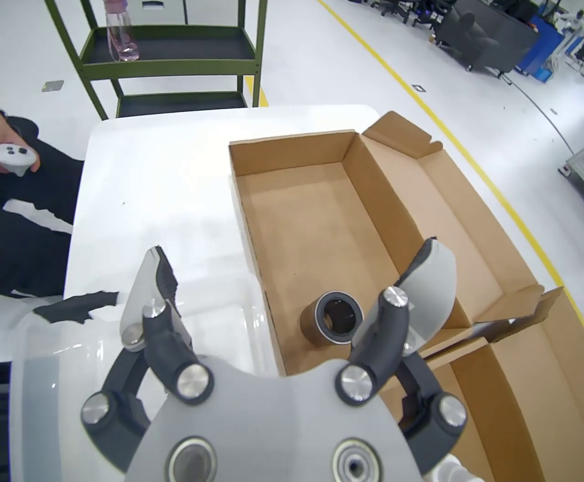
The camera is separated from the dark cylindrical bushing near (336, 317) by 10 inches.
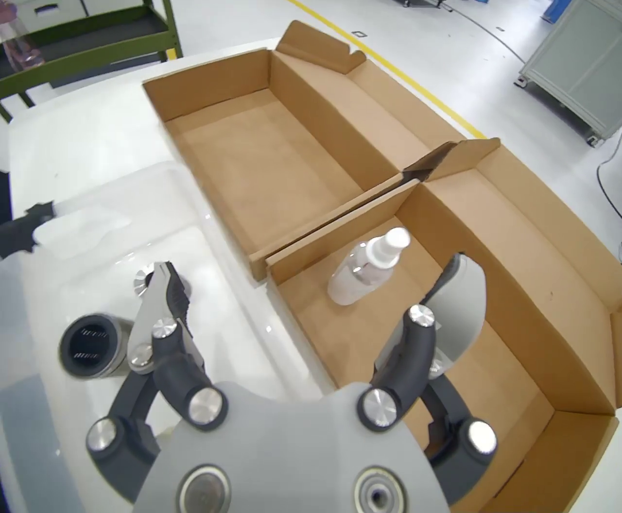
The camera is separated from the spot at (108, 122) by 14 inches.
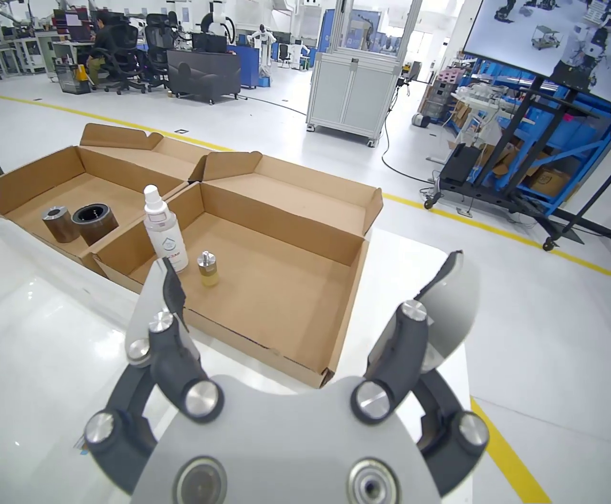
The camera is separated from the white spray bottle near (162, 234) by 12 inches.
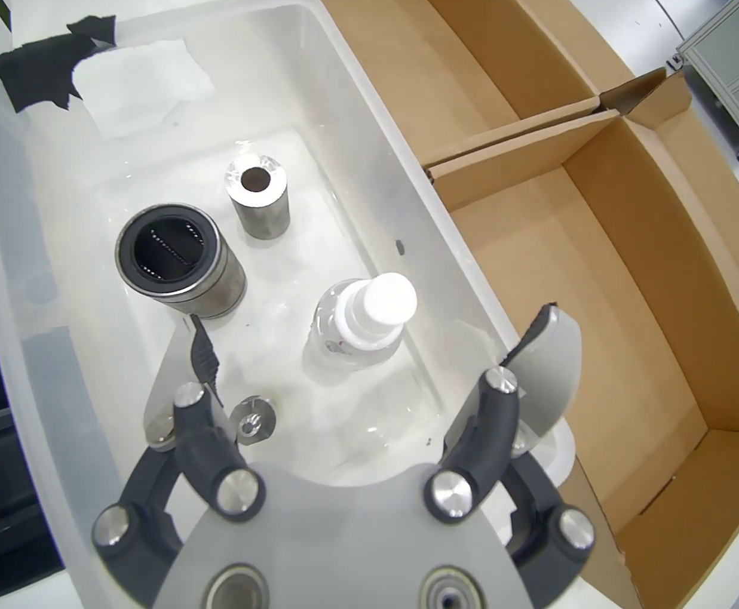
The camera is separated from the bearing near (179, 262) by 7 inches.
